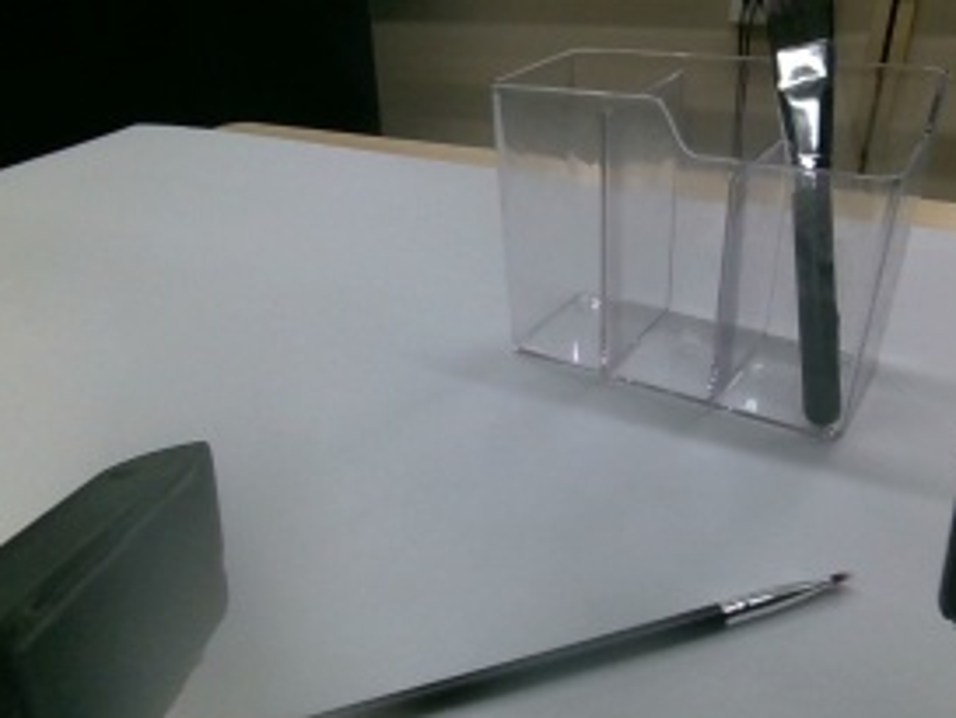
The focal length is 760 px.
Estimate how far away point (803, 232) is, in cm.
21.0
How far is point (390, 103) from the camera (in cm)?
175.7
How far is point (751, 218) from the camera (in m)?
0.216
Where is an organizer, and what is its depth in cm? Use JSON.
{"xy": [653, 183], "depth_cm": 22.7}
